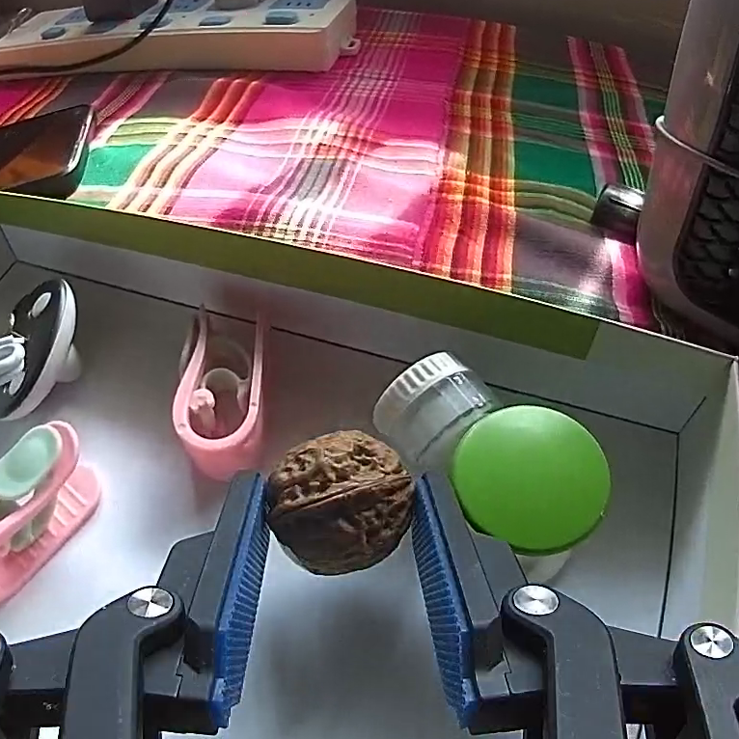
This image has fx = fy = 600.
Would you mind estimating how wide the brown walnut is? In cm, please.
Just about 2.9 centimetres.
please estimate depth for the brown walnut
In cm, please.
Roughly 10.6 centimetres.
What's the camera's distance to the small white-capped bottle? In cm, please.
It's 12.9 centimetres away.
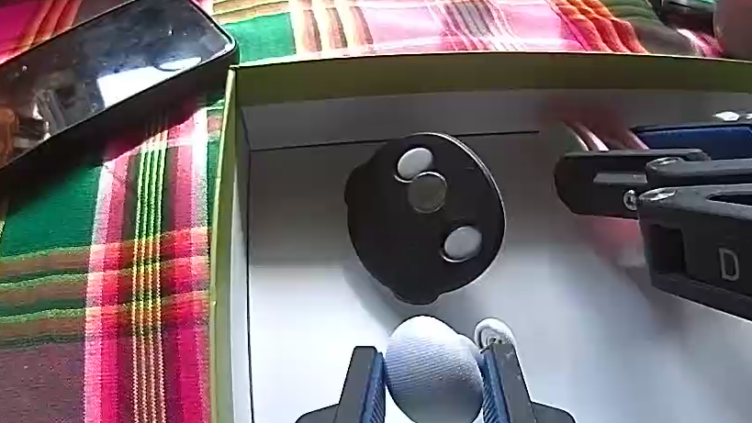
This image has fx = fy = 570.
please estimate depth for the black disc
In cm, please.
Roughly 14.7 centimetres.
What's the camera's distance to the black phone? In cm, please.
It's 17.3 centimetres away.
